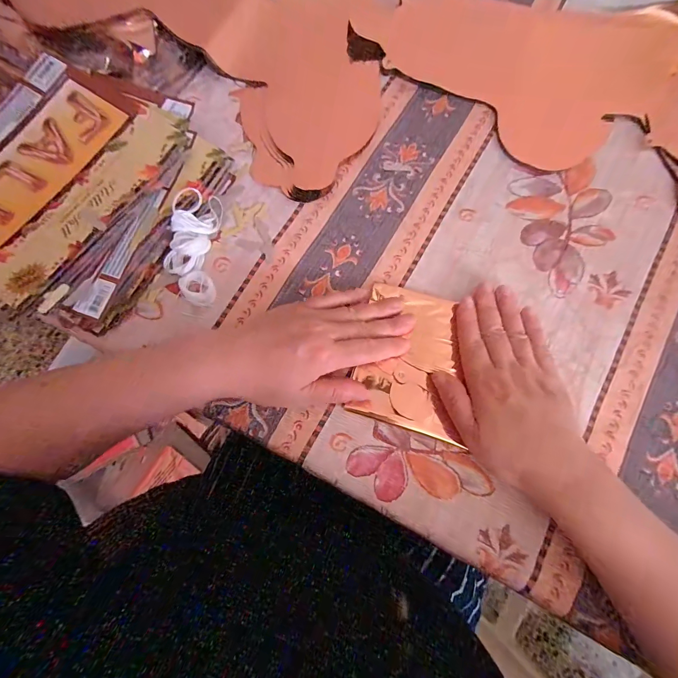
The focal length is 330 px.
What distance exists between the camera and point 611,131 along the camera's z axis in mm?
330

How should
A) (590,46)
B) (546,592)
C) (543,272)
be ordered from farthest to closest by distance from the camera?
(590,46) → (543,272) → (546,592)

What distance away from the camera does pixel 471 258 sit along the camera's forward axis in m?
0.306

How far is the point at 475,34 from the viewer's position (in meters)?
0.359

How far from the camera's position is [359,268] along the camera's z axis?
307mm

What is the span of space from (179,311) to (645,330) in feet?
1.338

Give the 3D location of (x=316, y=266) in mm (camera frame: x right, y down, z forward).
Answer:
(-21, -68, 307)

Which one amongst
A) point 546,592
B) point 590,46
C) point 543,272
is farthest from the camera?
point 590,46

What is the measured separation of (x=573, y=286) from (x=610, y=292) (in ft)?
0.110

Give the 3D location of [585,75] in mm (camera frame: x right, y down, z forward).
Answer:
(254, -271, 338)

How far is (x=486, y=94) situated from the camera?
34.6 cm

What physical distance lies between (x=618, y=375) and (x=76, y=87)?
53.4cm

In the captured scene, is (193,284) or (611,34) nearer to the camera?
(193,284)

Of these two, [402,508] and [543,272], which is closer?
[402,508]

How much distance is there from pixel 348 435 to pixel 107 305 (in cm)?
22.9

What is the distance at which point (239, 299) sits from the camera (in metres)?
0.298

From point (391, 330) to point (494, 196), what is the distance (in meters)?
0.174

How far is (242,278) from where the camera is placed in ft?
0.998

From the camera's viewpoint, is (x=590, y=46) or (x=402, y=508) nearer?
(x=402, y=508)

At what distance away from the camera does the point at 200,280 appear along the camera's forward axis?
0.978 ft

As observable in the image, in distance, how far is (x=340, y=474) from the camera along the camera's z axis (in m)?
0.263

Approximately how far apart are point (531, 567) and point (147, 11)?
61.1 cm

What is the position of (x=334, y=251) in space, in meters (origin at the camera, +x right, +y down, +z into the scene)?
(-0.004, -0.083, 0.311)
